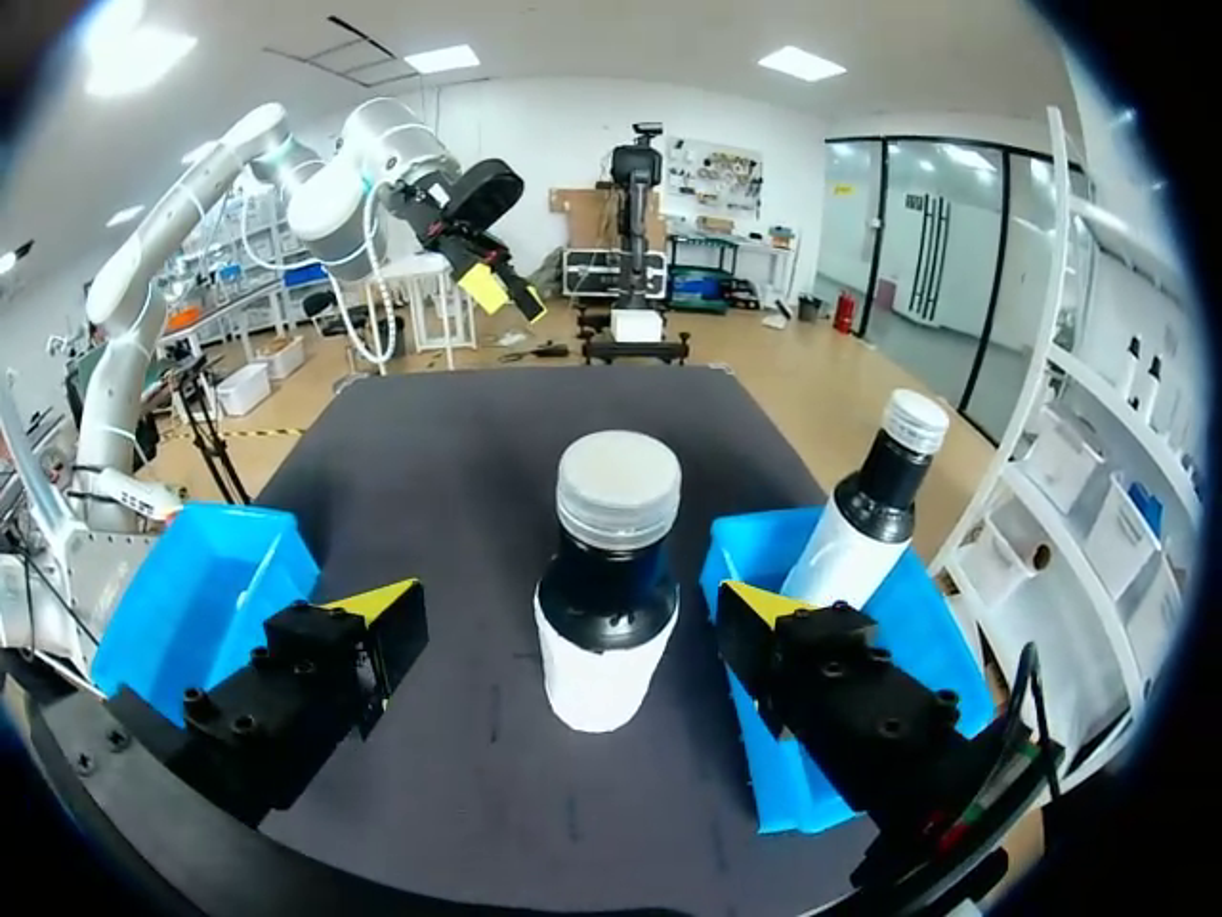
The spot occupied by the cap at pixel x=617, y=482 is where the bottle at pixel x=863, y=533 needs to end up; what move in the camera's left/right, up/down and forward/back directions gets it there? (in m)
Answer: left by 0.15 / up by 0.04 / back by 0.07
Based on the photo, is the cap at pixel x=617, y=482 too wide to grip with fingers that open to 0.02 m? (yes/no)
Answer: yes
